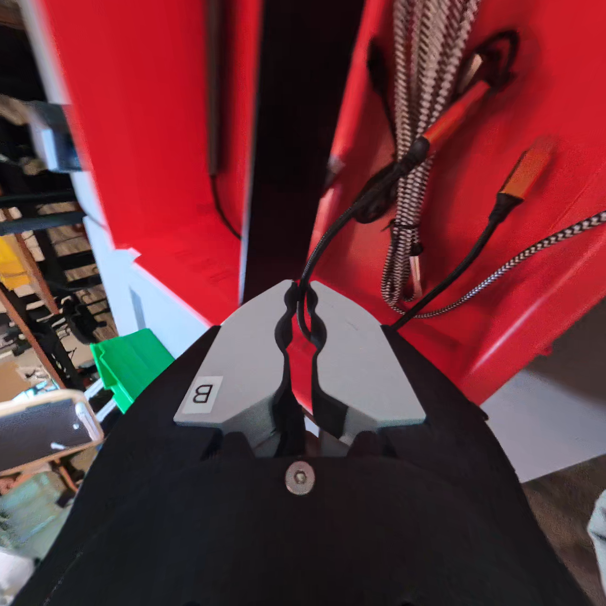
**In this image, which is closer: the surface at <192, 47> or the surface at <454, 363>?**
The surface at <454, 363>.

**Of the two, the orange plug at <454, 115> and the surface at <17, 192>, which is closest to the camera?**
The orange plug at <454, 115>.

**The surface at <237, 550> further away than the red bin at <157, 131>?**
Nope.

**what is distance of the surface at <322, 276> to the camera
Answer in inches. Round it. Spell it out.**
Nine inches.

**Identify the one closer to the camera: the surface at <224, 26> or the surface at <26, 422>.**
The surface at <224, 26>.

**How far is it from the surface at <322, 276> over to the red bin at <157, 131>? Answer in inches. Round it. Spell it out.**
Seven inches.

**From the orange plug at <454, 115>, how far is the surface at <224, 26>? Answer in inches. Round it. Spell it out.**
Seven inches.

